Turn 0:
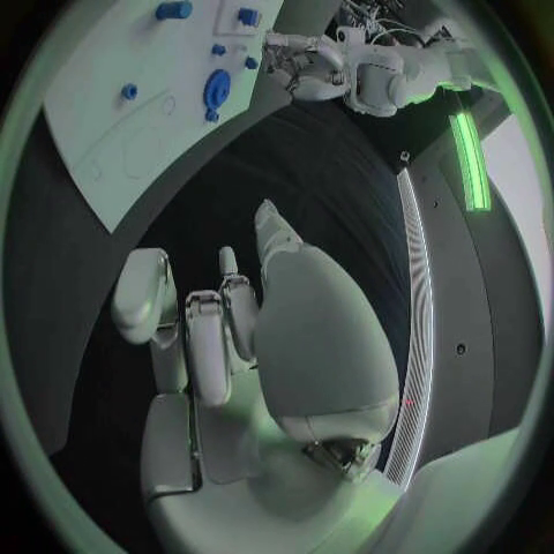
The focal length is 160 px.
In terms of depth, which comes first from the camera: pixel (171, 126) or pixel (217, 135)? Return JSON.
{"value": "pixel (171, 126)"}
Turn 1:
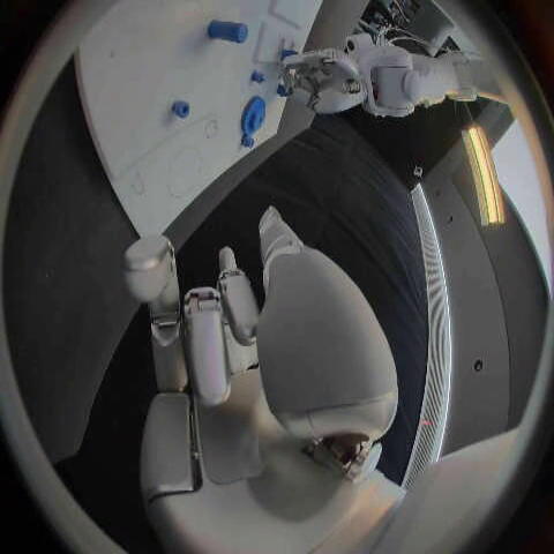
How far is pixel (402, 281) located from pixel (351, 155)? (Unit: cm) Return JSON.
{"value_cm": 124}
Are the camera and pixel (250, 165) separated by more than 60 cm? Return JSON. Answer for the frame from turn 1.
{"value": false}
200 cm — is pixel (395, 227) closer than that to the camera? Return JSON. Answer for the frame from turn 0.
{"value": true}
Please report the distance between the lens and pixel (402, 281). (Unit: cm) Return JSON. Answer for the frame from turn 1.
{"value_cm": 98}
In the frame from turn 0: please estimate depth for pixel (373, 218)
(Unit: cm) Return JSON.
{"value_cm": 115}
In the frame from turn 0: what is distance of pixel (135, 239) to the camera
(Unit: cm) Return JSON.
{"value_cm": 22}
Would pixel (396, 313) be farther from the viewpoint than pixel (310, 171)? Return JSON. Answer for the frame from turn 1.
{"value": false}
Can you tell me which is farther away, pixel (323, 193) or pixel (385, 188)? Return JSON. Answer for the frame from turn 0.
{"value": "pixel (385, 188)"}
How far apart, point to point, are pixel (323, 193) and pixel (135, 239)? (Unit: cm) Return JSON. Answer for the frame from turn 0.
{"value_cm": 110}
